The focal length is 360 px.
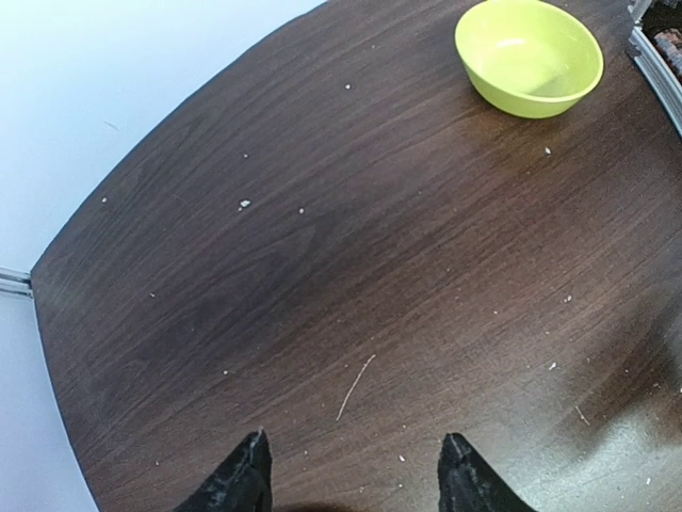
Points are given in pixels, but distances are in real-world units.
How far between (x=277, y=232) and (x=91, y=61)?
0.869ft

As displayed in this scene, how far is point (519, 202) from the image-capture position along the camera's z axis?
0.24 meters

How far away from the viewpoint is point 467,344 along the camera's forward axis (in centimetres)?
23.0

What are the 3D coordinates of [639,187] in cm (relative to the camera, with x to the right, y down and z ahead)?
(22.7, -6.2, 21.3)

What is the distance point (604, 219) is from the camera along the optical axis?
0.22 meters

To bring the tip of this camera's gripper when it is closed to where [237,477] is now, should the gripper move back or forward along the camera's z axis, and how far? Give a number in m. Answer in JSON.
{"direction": "back", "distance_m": 0.025}

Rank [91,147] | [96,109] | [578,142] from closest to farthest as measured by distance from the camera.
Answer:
[578,142]
[96,109]
[91,147]

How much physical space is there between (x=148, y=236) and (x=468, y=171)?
302mm

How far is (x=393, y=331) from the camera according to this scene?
0.24 metres

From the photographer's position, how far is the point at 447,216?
0.821ft

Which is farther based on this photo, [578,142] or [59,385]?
[59,385]

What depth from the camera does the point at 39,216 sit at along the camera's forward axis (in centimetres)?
34.5

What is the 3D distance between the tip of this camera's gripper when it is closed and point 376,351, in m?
0.15

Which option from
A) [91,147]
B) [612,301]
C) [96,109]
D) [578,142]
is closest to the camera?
[612,301]

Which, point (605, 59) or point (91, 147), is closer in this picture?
point (605, 59)

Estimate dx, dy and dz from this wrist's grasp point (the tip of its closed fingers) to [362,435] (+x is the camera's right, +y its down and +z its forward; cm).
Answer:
(0.8, 6.6, 14.2)

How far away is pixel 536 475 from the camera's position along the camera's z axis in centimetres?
19.8

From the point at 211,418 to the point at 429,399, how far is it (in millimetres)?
179

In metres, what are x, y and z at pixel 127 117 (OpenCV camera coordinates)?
(-0.253, -0.169, 0.330)

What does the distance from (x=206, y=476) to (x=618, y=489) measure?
33.3 centimetres

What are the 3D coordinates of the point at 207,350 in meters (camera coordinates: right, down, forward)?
(-0.120, 0.070, 0.280)

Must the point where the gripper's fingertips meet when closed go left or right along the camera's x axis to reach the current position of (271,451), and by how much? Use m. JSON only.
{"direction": "left", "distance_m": 0.062}

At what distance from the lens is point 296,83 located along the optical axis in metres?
0.31

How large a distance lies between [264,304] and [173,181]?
17.0cm

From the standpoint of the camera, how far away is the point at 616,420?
18.9cm

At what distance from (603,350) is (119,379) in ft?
1.40
